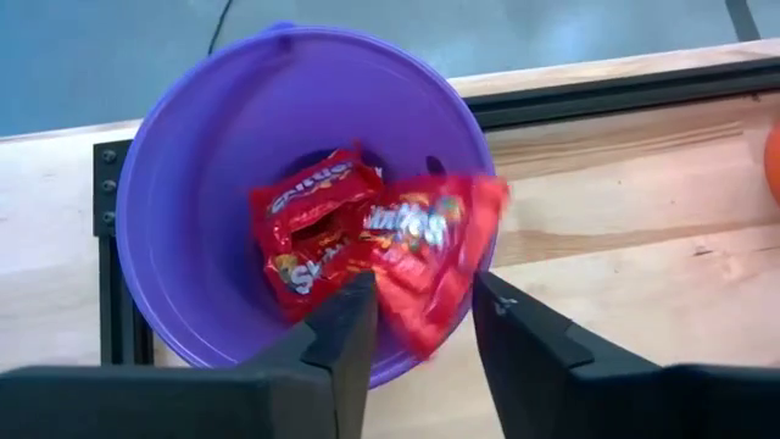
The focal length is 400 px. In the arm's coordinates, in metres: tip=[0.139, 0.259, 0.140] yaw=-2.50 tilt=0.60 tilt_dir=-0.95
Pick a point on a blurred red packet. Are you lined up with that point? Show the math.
Blurred red packet: pixel (429, 261)
Spot straight below the gripper: (419, 299)
Error right in the image ≈ 0.004 m
Error up in the image ≈ 0.014 m
Image right, in the arm's axes = (cos(yaw), sin(yaw)) = (cos(-2.50), sin(-2.50)) = (-0.801, -0.598)
Image up, in the arm's axes = (-sin(yaw), cos(yaw)) = (0.598, -0.801)
Move = error right × image right + error up × image up = 0.004 × (-0.801, -0.598) + 0.014 × (0.598, -0.801) = (0.005, -0.014) m
Target = tip + move = (0.139, 0.259) + (0.005, -0.014) = (0.144, 0.245) m
Distance to move = √(0.005² + (-0.014)²) = 0.015 m
Lined up (within 0.02 m)? 0.015 < 0.02, so yes
